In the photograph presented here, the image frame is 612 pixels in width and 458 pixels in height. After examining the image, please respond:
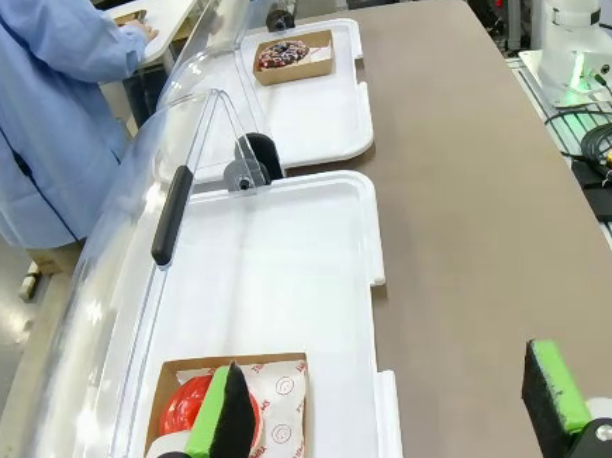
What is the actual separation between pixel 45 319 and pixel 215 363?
5.664 feet

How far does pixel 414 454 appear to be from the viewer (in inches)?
15.33

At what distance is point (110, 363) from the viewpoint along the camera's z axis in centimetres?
29.3

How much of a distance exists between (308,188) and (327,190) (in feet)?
0.074

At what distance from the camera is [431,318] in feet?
1.572

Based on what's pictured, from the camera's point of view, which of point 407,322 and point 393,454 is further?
point 407,322

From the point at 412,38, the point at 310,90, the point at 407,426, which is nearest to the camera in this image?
the point at 407,426

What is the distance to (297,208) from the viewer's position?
2.028 ft

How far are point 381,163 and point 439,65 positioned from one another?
0.896ft

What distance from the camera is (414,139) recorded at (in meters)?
0.680

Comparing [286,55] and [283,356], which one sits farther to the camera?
[286,55]

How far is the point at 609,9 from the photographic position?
5.959 feet

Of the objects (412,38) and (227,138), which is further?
(412,38)

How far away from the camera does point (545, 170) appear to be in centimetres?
58.6

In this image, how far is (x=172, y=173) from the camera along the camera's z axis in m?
0.399

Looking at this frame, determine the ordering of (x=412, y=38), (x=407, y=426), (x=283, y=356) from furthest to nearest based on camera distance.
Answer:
(x=412, y=38) > (x=283, y=356) > (x=407, y=426)

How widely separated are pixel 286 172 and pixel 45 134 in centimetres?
42.0

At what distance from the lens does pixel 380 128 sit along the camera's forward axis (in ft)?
2.341

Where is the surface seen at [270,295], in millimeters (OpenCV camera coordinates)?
(-38, 71, 537)

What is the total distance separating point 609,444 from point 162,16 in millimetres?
1507

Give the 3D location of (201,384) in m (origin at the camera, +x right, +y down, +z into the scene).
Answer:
(-0.096, 0.141, 0.443)

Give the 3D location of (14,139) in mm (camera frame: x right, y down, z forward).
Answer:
(-493, -146, 754)

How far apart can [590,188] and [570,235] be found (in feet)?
0.888
